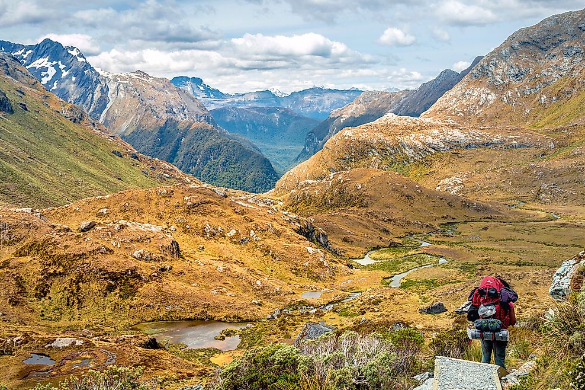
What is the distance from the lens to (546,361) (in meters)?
11.8

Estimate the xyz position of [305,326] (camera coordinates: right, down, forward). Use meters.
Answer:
(1.36, 12.52, 38.60)

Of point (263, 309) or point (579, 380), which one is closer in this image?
point (579, 380)

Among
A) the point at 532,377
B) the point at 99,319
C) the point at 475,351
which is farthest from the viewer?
the point at 99,319

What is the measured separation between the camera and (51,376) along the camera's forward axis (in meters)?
40.0

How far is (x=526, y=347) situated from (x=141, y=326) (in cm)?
6259

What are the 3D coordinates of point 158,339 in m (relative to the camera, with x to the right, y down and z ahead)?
(-19.40, 21.12, 60.90)

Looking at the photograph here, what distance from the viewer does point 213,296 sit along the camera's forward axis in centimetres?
7479

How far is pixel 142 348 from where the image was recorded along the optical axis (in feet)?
163

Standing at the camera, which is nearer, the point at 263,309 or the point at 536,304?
the point at 536,304

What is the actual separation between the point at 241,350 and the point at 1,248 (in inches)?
1916

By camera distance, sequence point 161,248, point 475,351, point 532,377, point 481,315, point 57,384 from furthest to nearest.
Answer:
point 161,248, point 57,384, point 475,351, point 481,315, point 532,377

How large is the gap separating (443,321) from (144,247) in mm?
56025

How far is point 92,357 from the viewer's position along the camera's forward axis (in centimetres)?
4458

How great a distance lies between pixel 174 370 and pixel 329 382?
122ft

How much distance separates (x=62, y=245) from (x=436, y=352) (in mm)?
72129

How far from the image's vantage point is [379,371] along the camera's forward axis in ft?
38.1

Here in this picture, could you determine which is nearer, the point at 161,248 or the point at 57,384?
the point at 57,384

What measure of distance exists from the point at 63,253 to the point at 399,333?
224ft

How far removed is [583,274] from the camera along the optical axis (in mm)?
14802

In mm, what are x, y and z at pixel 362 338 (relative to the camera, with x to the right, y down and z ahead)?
(2639, 5372, 15049)

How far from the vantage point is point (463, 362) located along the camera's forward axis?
44.0 feet

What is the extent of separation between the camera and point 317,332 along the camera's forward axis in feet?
124
